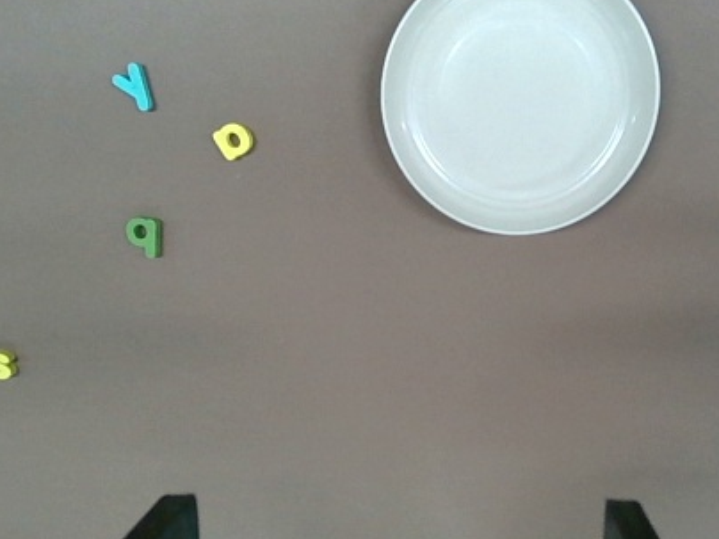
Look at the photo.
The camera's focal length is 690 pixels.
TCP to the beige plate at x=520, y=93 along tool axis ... 36 cm
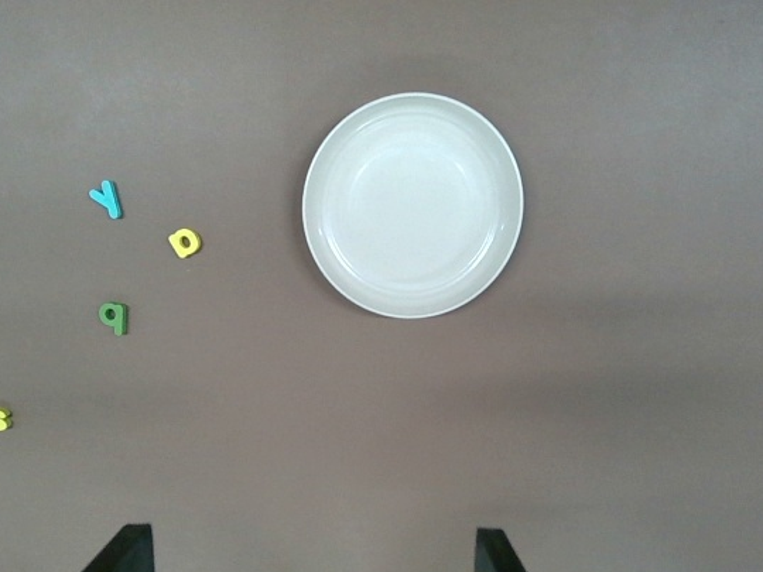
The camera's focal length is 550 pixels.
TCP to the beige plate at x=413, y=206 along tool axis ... 36 cm
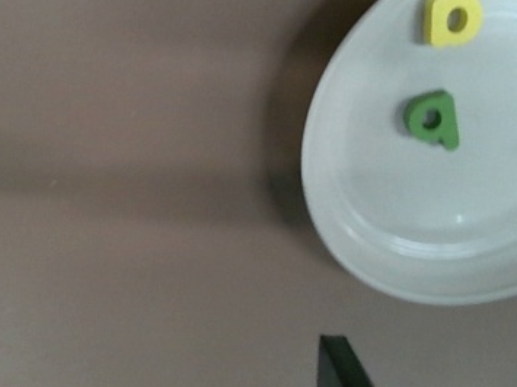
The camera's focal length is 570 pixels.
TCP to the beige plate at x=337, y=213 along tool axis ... 14 cm
